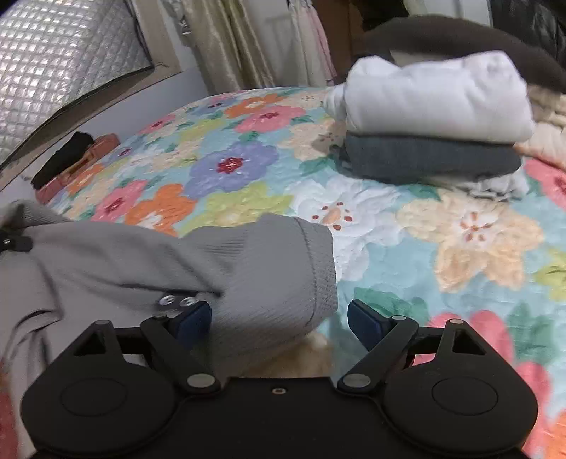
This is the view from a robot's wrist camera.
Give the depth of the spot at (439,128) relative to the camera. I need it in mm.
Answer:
About 205 mm.
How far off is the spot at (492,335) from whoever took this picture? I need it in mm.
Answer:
About 130 mm.
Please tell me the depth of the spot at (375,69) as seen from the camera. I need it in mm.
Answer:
About 269 mm.
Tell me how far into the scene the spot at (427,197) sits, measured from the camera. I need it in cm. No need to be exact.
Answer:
About 23 cm.
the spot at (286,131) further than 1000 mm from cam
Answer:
No.
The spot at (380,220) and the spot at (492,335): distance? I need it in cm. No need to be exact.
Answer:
About 15 cm.
